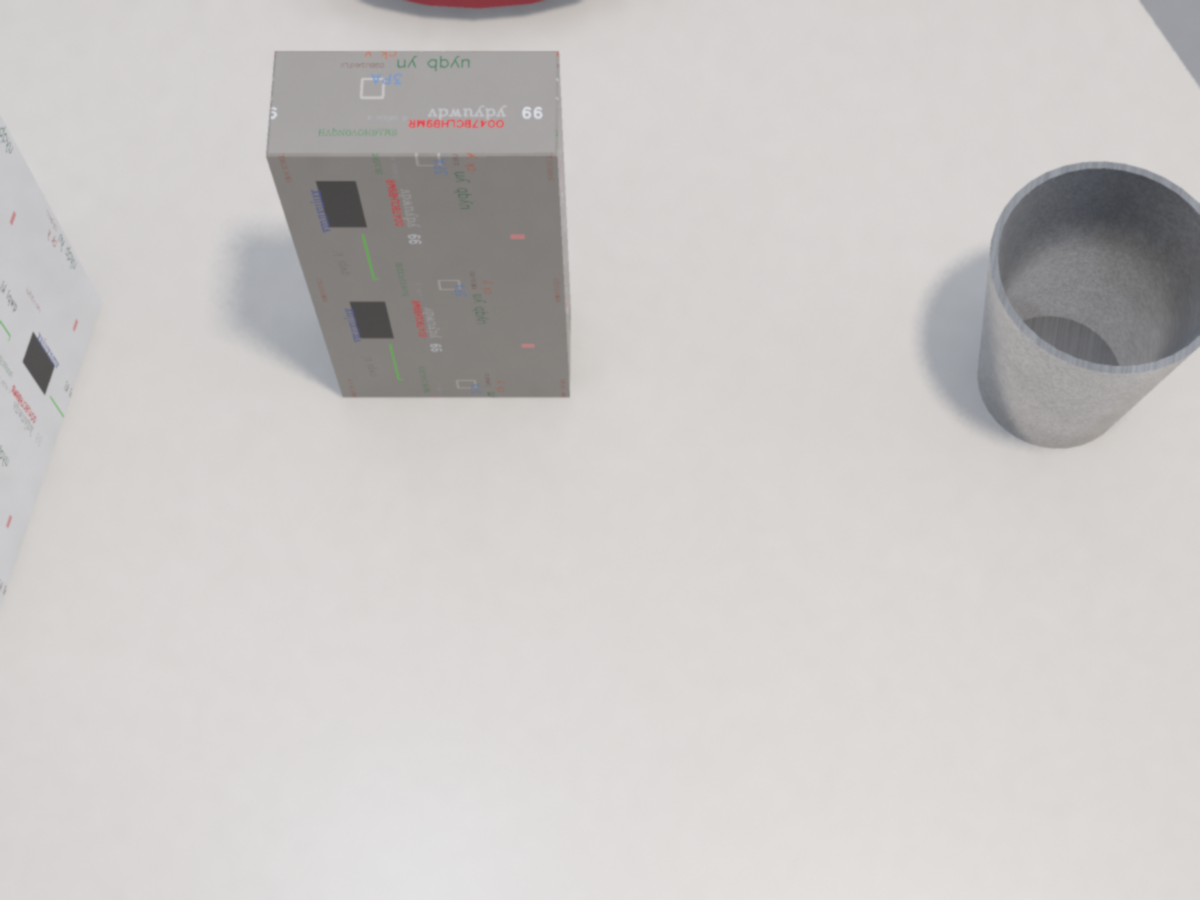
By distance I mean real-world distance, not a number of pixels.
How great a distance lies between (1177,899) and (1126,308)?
0.758 feet

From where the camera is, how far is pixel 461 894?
2.299 feet

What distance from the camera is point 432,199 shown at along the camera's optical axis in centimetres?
63.1

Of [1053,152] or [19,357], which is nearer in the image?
[19,357]

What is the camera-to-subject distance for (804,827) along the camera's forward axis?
2.327 feet

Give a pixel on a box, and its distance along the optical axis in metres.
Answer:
(429, 216), 0.641 metres

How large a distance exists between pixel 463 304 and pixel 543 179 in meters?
0.095

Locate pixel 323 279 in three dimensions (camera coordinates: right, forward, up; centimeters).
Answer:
(-10.0, 68.3, 6.2)

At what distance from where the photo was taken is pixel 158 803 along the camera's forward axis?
28.13 inches

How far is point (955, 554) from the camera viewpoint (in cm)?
75.1

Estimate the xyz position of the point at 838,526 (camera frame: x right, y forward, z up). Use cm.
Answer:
(9.5, 75.6, -3.1)

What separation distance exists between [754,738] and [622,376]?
16.1 centimetres

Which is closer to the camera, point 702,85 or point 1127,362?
point 1127,362

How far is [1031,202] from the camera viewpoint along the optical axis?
709mm

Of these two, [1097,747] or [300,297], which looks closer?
[1097,747]

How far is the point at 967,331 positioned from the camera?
2.589 feet

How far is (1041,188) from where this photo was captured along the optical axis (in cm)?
70.5

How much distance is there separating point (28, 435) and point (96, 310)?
0.241 ft
